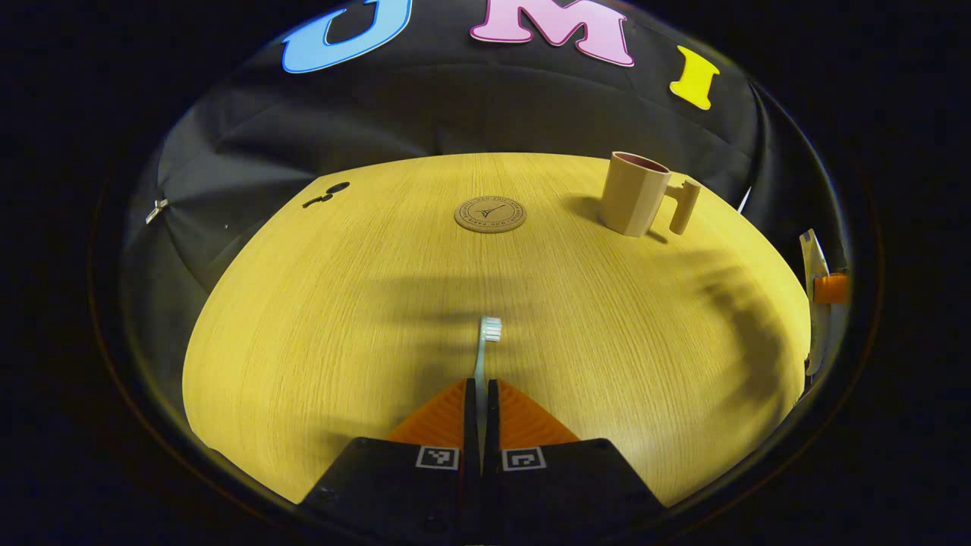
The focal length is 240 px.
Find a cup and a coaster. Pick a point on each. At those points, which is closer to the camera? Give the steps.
Cup: pixel (635, 205), depth ≈ 22.9 cm
Coaster: pixel (491, 214), depth ≈ 30.5 cm
Depths: 22.9 < 30.5
Closer: cup
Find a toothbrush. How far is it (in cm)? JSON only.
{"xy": [485, 329], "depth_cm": 17.8}
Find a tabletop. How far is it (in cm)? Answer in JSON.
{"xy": [341, 304], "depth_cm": 20.3}
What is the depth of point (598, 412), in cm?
13.1
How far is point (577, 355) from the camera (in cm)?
16.6
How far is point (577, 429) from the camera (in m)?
0.123
